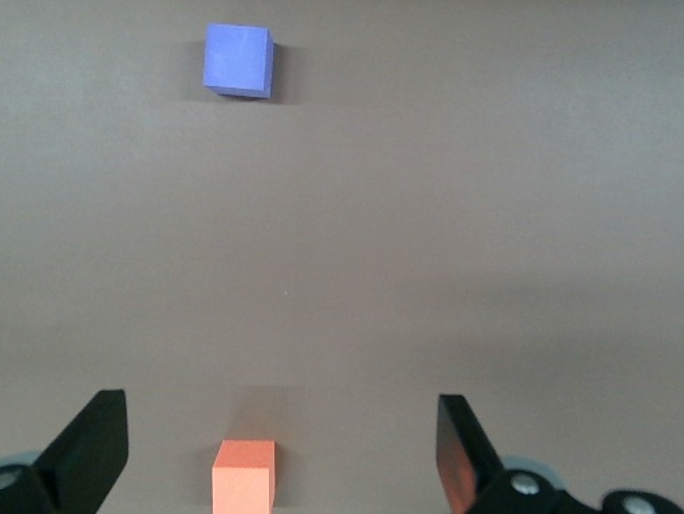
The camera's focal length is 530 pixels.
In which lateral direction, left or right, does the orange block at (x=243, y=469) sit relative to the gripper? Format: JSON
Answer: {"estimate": "left"}
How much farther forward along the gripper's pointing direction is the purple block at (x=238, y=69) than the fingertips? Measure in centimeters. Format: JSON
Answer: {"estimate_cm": 37.2}
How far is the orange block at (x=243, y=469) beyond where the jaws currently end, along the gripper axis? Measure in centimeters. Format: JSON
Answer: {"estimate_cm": 36.3}
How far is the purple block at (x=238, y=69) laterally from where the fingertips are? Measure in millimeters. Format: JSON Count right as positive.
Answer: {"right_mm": -67}
